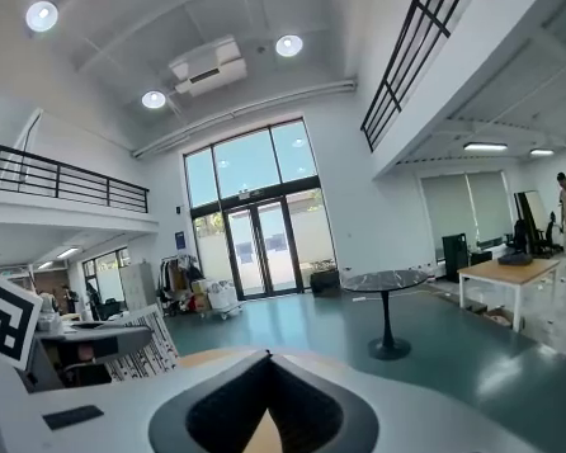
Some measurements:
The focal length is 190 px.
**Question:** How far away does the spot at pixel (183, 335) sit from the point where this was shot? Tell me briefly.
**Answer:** Roughly 2.72 m from the viewpoint.

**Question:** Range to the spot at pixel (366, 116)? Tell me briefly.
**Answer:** 3.80 m or so.

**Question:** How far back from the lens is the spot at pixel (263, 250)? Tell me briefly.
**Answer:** It's 4.59 m away.

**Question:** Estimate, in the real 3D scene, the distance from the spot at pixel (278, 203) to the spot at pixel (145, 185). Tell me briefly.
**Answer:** 3.97 m

